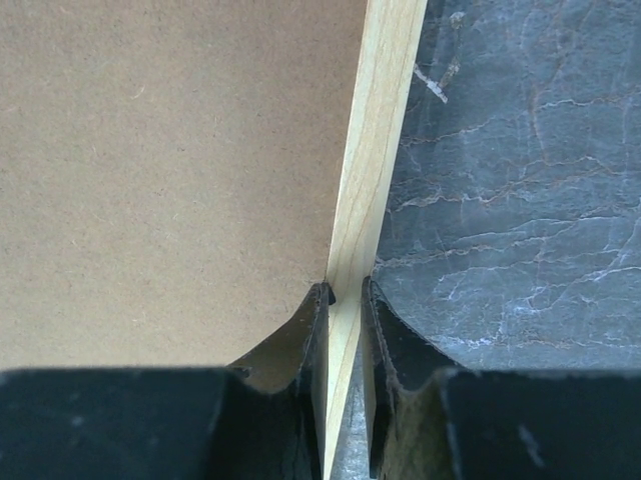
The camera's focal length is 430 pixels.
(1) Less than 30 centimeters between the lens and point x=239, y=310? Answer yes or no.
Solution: yes
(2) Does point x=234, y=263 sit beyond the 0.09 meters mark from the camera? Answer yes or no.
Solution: yes
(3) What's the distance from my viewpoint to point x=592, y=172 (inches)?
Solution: 5.3
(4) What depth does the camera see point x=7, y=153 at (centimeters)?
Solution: 15.3
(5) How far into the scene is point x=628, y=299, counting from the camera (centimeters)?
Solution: 15.1
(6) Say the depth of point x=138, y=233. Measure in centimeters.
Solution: 16.0
